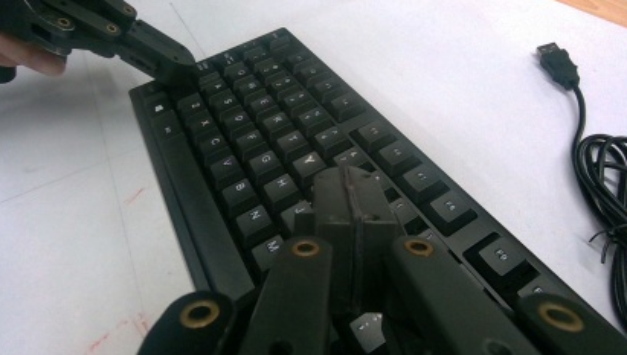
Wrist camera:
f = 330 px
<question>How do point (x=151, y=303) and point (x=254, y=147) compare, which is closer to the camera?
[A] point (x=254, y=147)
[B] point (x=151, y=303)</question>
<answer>[B]</answer>
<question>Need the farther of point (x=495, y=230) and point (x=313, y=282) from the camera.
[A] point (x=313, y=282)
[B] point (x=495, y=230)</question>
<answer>[B]</answer>
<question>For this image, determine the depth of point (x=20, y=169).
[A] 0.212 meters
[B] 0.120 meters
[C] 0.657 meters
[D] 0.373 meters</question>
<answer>[A]</answer>
